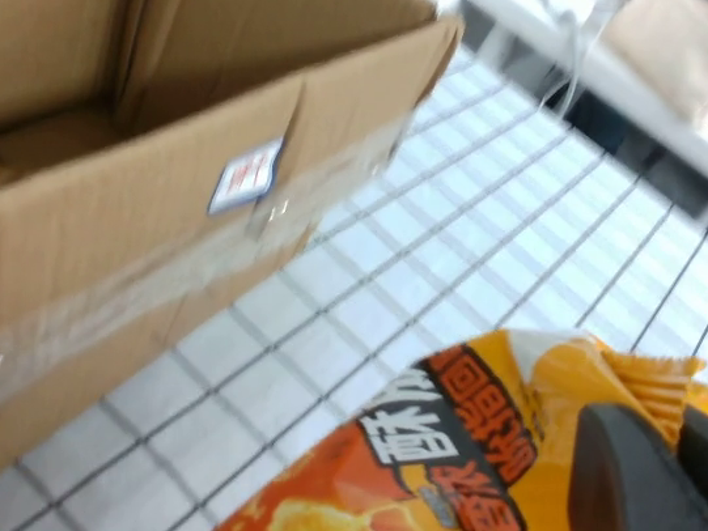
[request] point column 157, row 66 or point column 630, row 68 nearer to camera
[reply] Point column 157, row 66
[request] Point column 632, row 154 and point column 43, row 500: which one is nearer to the camera?
[reply] Point column 43, row 500
[request] What is the distance between the camera and point column 81, row 513 in cm?
[reply] Around 32.5 cm
[request] how far past point column 89, row 459 is point column 585, row 238, depth-wise
(in cm)
[reply] Around 31.3 cm
